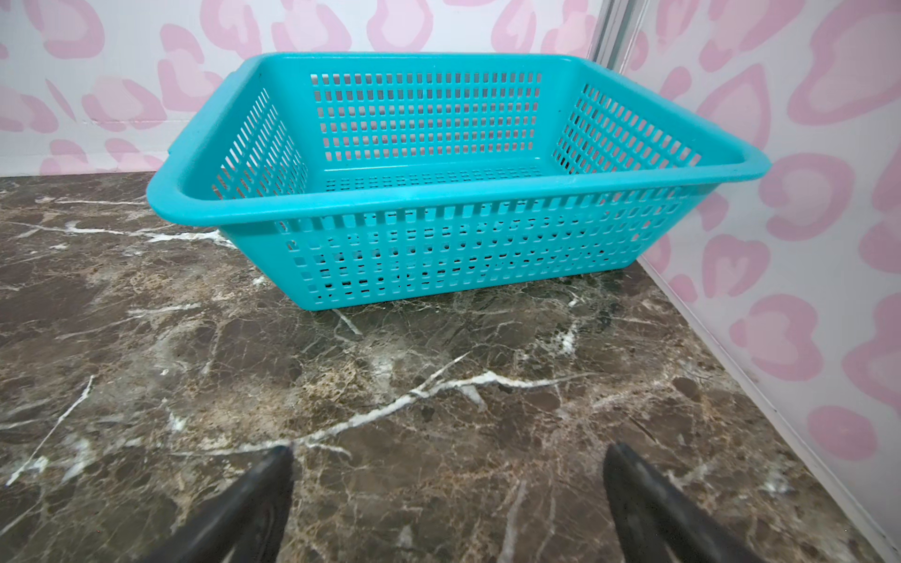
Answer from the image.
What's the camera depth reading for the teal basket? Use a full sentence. From the lens, the teal basket is about 14.8 cm away.
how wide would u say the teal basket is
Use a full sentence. The real-world width of the teal basket is close to 30.6 cm.
